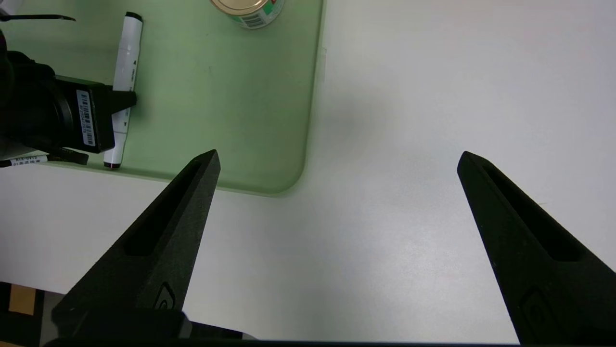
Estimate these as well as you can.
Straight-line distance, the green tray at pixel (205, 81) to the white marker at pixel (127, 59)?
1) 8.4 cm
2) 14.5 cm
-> 1)
